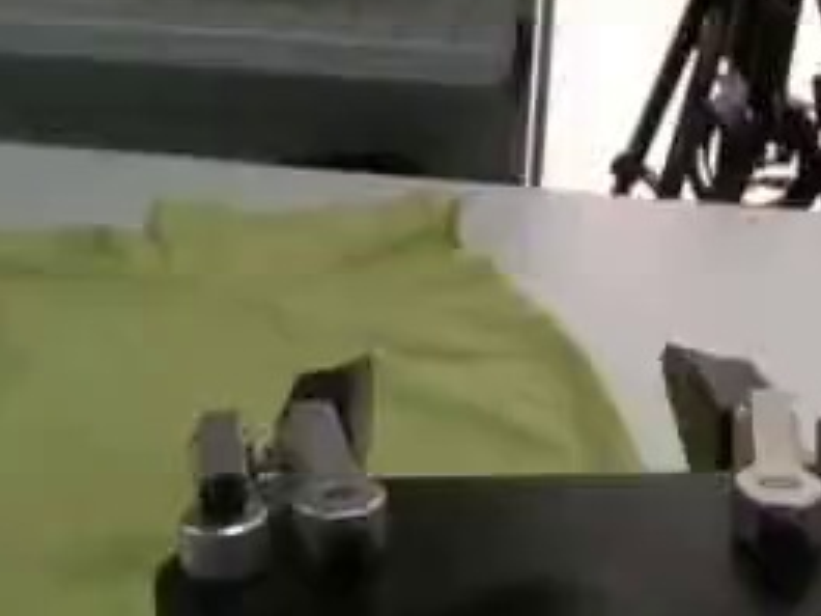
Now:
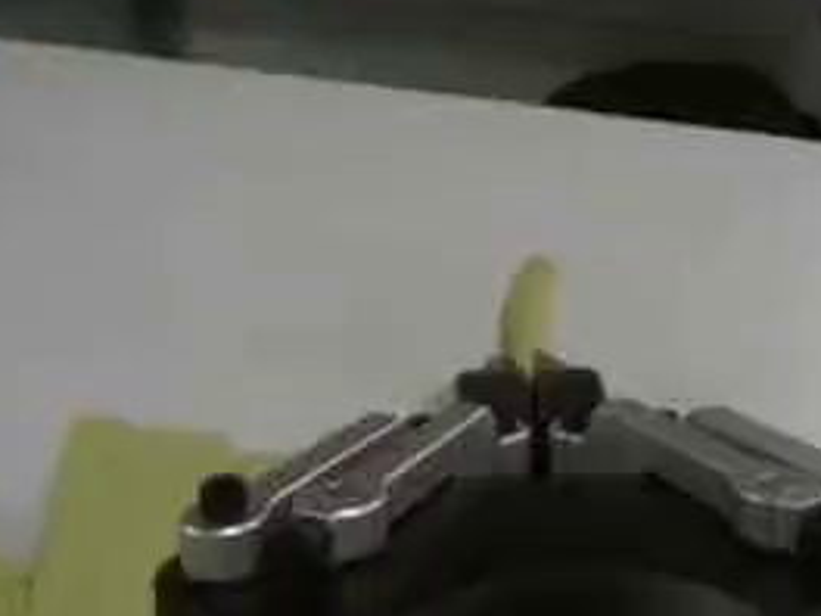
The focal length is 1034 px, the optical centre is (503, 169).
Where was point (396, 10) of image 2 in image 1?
[108, 114]
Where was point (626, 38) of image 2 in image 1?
[317, 135]
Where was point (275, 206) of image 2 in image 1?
out of view
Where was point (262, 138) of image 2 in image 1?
out of view
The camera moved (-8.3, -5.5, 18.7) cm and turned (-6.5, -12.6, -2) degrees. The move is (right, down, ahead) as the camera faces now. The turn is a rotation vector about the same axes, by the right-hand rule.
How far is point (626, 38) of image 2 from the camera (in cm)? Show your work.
Same point in image 1: (317, 135)
Lens distortion: small
With the camera's turn undone = (317, 135) rotated by (6.5, 12.6, 2) degrees = (549, 15)
Shift in x = 549 - 626 = -77 px
Pixels from centre = 549 - 503 = 46 px
Depth = (focal length * move right - pixels from centre * move ahead) / shift = (1034 * (-8.3) - 46 * 18.7) / (-77) = (-8582.2 - 860.2) / (-77) = -9442.4 / (-77) = 122.6 cm
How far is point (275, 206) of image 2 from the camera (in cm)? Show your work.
Same point in image 1: out of view, so can't triangulate
Depth ≈ 33.6 cm
